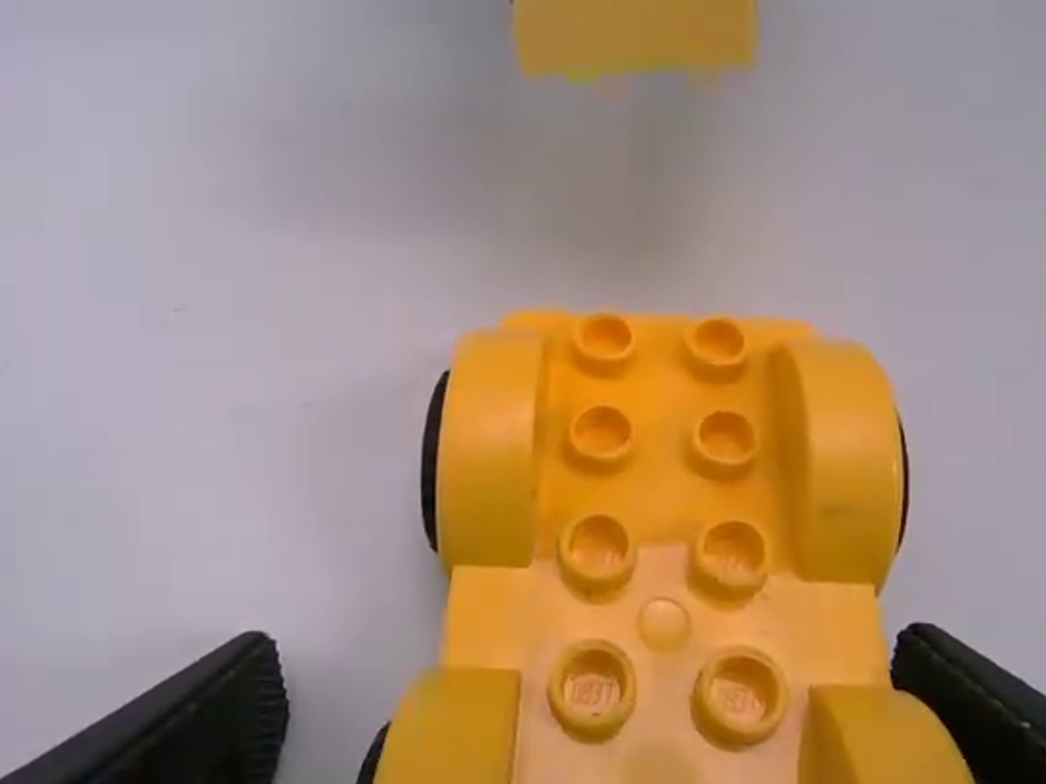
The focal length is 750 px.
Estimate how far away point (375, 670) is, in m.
0.104
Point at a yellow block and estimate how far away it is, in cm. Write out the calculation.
Pixel: (603, 0)
Edge pixels: (515, 4), (756, 4)
Size in the image = 756 − 515 = 241 px
Actual size ≈ 3.0 cm
Distance = focal length × actual size ÷ size in the image = 750 × 3.0 ÷ 241 = 9.3 cm
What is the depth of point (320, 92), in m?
0.184
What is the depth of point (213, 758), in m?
0.077
